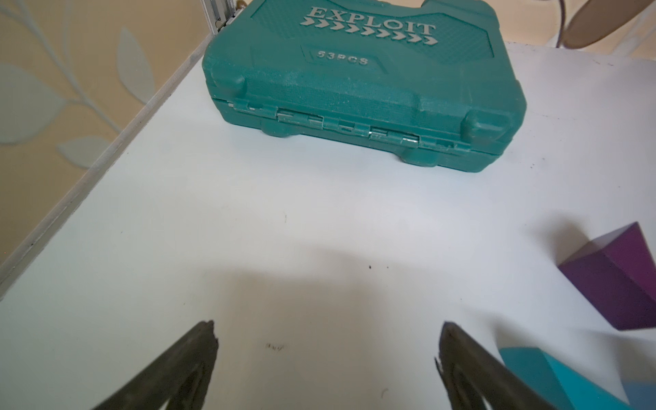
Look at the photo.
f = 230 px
Does reaching the tool case at [354, 81] mean moving the hand left or right? -> Going by the photo, right.
distance from camera to the tool case at [354, 81]? Measure in mm. -> Roughly 161 mm.
